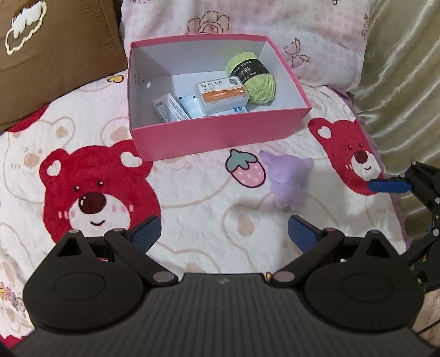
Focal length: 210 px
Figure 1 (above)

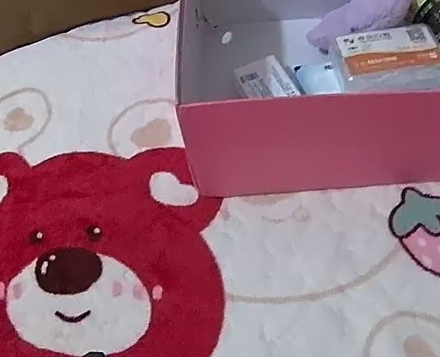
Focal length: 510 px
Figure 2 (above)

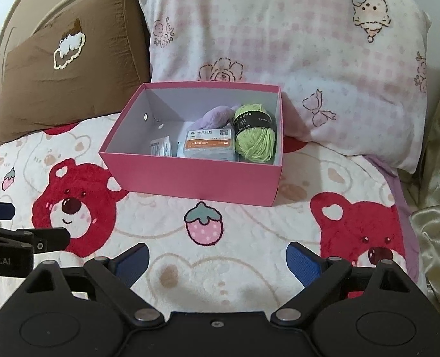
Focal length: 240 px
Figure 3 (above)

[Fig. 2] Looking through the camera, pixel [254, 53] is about 19 inches away.
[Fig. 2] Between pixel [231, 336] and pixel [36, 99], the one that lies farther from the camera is pixel [36, 99].
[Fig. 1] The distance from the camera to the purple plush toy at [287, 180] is 14 inches.
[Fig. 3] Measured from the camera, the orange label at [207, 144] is 16 inches away.
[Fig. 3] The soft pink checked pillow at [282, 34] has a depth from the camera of 15 inches.
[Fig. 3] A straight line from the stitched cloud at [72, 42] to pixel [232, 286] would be 26 inches long.
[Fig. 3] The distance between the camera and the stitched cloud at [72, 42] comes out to 18 inches.
